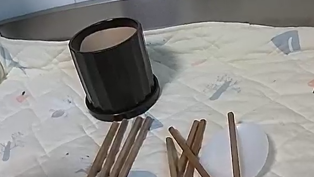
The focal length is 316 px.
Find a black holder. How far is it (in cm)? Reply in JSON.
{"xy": [117, 69], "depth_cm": 38.9}
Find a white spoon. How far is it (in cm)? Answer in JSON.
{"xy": [225, 161], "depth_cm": 34.0}
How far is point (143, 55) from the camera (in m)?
0.419
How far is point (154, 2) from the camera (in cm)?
51.0
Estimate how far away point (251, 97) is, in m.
0.431
